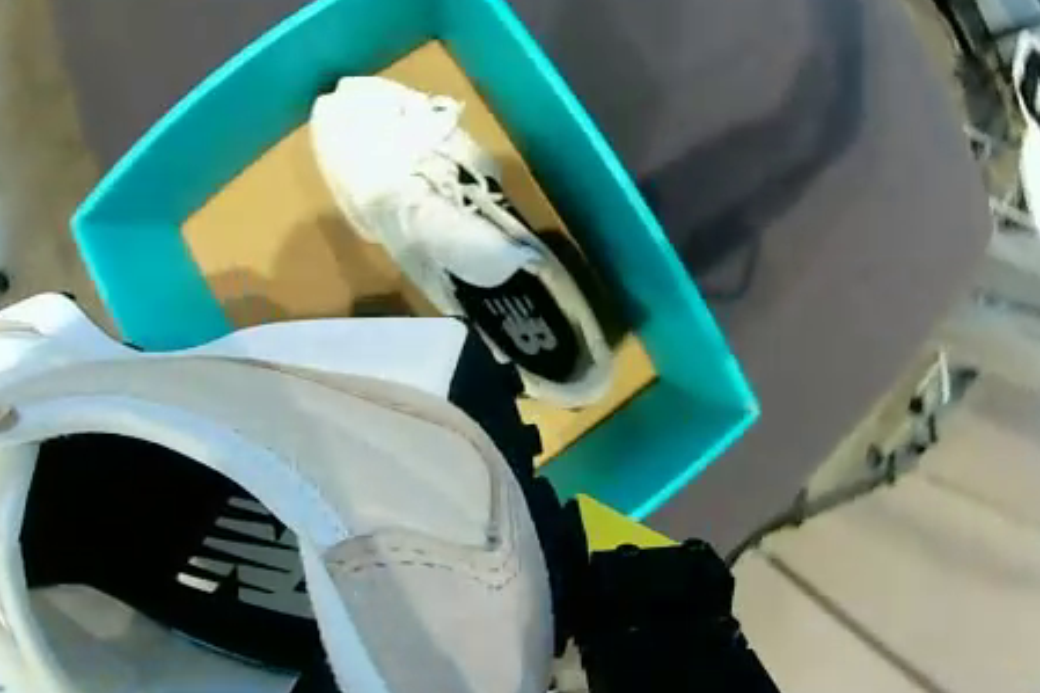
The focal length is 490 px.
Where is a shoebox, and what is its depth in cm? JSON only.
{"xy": [211, 230], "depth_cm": 34.3}
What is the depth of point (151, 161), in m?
0.228
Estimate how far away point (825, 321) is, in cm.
47.0
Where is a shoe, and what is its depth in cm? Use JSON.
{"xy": [413, 184], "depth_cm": 28.9}
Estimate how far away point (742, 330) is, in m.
0.449
